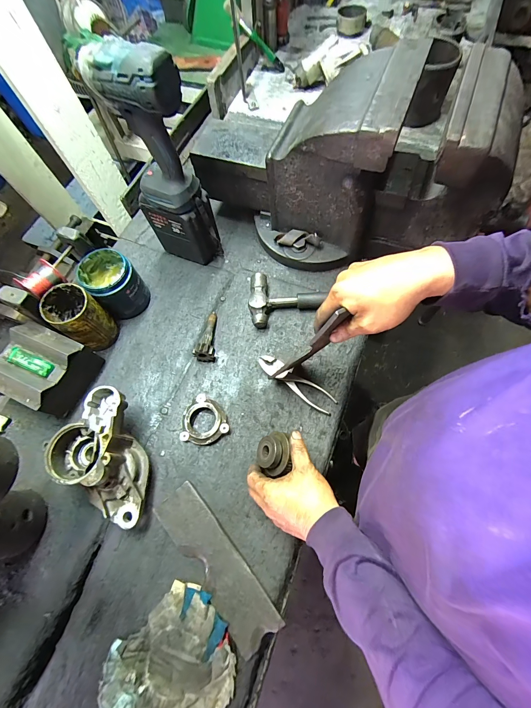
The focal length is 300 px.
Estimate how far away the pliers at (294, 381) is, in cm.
52.0
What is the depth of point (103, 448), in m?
0.40
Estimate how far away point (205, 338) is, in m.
0.54
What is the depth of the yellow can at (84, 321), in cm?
53.2
